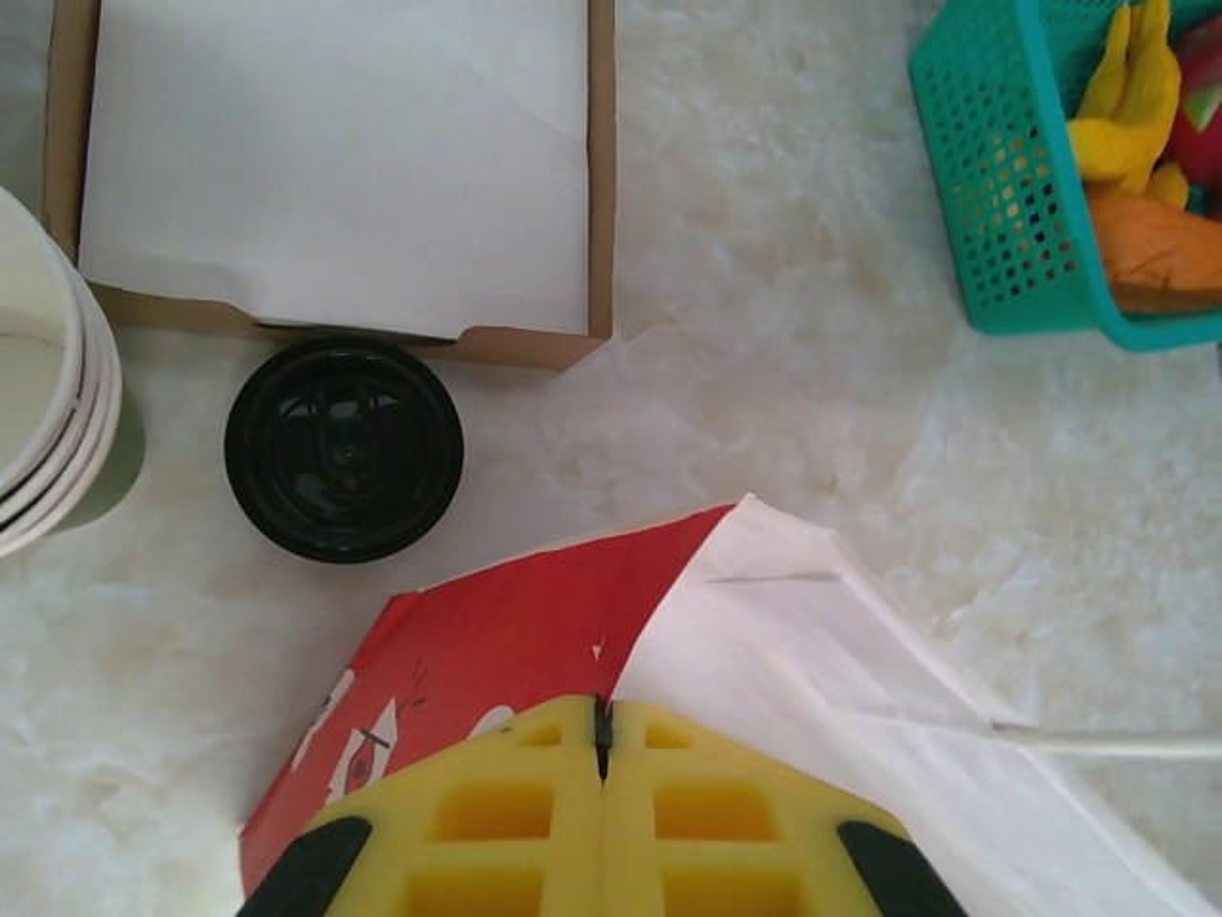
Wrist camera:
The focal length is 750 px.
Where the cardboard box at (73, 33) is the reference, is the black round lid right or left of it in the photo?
right
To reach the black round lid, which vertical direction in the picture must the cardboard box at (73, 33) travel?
down
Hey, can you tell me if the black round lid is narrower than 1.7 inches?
no
